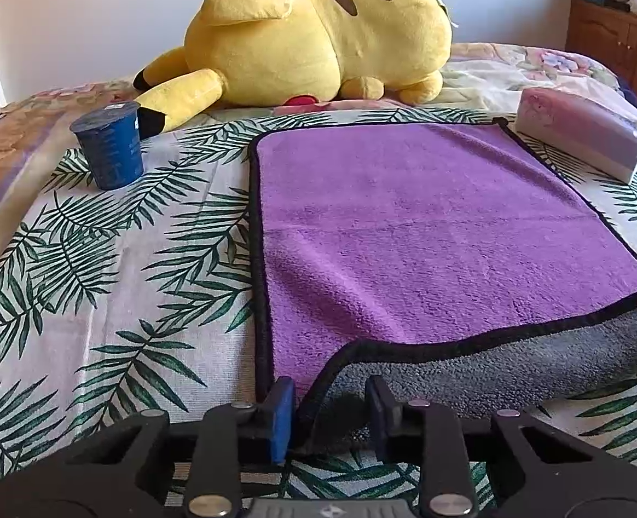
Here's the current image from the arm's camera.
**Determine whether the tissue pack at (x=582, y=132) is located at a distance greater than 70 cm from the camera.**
no

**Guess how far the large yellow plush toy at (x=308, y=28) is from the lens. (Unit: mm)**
approx. 458 mm

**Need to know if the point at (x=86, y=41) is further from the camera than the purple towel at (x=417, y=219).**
yes

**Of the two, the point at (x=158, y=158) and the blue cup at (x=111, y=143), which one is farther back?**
the point at (x=158, y=158)

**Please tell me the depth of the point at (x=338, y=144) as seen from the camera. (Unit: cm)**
approx. 35.7 cm

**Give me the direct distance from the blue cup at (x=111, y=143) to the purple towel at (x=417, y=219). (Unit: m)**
approx. 0.249 m

